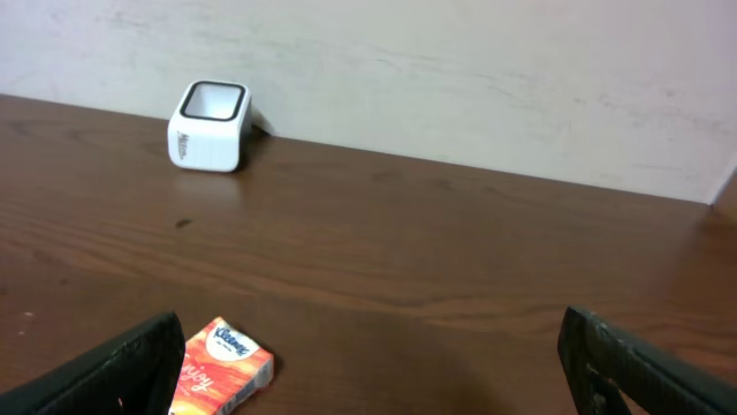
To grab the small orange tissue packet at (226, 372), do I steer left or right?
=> Left.
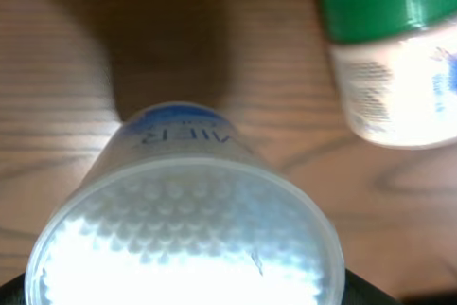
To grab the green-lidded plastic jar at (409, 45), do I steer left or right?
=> Right.
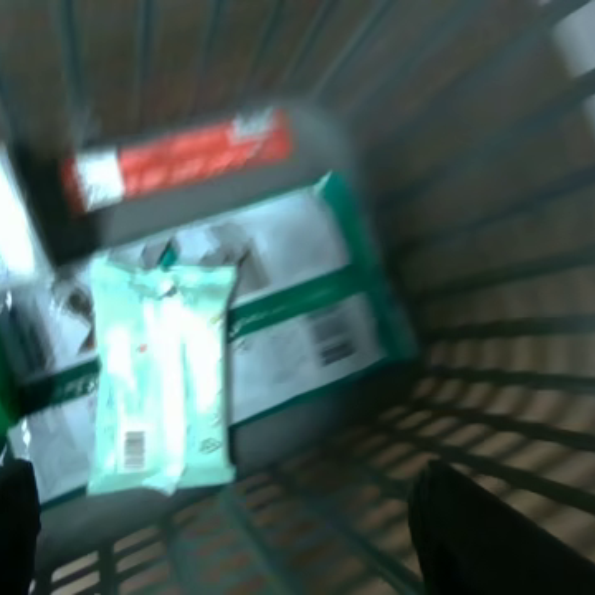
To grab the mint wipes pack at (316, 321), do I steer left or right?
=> Right.
